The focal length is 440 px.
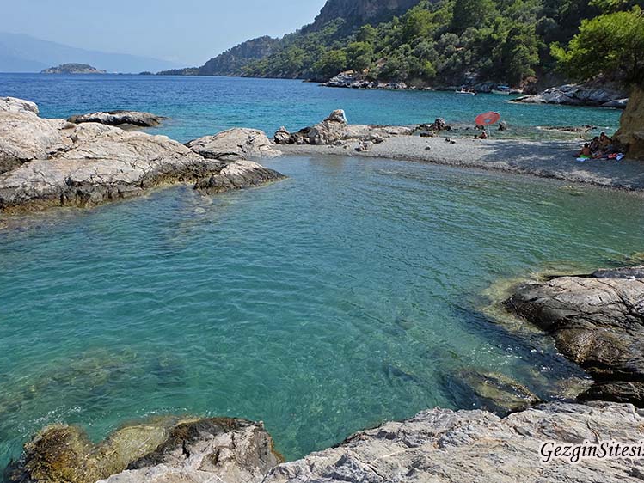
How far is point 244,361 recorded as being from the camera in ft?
34.9

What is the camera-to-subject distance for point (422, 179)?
94.7 feet

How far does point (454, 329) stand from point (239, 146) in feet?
94.2

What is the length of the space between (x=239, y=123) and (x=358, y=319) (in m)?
49.3

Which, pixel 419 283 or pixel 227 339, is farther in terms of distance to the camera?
pixel 419 283

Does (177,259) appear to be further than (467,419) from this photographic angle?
Yes

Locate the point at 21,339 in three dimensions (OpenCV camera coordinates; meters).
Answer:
(-7.84, 2.54, 11.22)

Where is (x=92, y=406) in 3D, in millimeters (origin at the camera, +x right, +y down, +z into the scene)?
(-4719, 3399, 8886)

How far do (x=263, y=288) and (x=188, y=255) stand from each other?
4114mm

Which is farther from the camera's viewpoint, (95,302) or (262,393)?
(95,302)

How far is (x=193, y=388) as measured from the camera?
380 inches

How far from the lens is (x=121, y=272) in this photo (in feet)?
49.2

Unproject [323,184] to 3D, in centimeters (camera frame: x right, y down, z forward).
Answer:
(10, -363, 2779)

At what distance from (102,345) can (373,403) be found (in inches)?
273

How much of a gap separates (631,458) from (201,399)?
7556 mm

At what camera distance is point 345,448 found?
5940mm

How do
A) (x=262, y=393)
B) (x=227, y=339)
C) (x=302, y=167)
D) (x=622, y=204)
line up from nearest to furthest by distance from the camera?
(x=262, y=393) → (x=227, y=339) → (x=622, y=204) → (x=302, y=167)

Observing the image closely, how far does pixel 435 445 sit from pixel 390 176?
25.3 meters

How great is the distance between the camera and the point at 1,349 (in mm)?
10796

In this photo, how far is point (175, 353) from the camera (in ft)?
35.4

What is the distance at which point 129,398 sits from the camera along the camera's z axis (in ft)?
30.2

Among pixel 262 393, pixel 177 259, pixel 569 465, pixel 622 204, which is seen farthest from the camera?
pixel 622 204

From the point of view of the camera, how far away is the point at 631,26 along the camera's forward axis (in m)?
29.0
